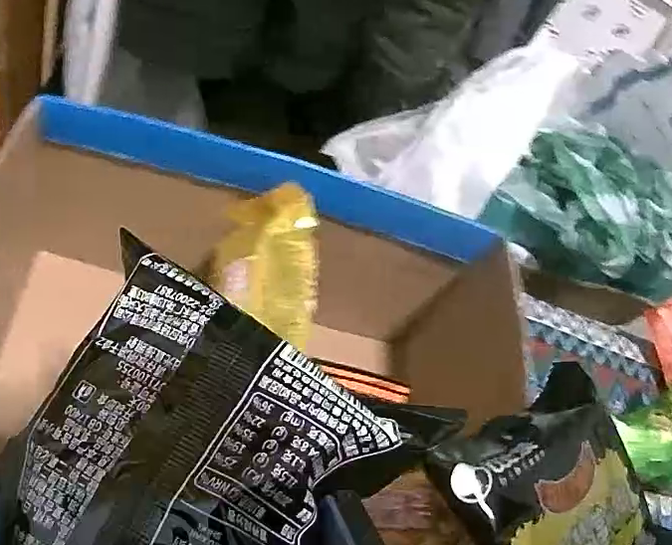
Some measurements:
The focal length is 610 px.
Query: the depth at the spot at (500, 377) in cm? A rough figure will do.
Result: 26
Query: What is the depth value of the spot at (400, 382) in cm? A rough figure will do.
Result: 34
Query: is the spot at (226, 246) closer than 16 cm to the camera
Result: no
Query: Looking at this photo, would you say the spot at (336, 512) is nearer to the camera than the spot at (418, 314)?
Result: yes
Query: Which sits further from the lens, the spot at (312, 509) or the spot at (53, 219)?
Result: spot at (53, 219)
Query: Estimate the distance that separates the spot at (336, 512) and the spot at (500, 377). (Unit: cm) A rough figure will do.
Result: 17
